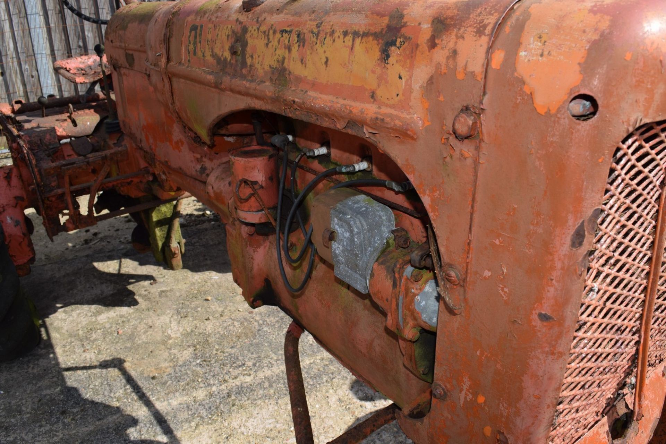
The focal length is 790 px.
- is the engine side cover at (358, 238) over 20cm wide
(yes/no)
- No.
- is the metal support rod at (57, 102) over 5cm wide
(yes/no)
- No.
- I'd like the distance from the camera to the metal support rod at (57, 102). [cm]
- Depth: 273.4cm.
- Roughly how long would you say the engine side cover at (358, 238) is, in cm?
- It's 14.6cm long.
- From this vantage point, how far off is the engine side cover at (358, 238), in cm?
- About 125.8cm from the camera.
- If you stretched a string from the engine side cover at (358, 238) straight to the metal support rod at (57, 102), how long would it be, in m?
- About 1.838m, straight-line.
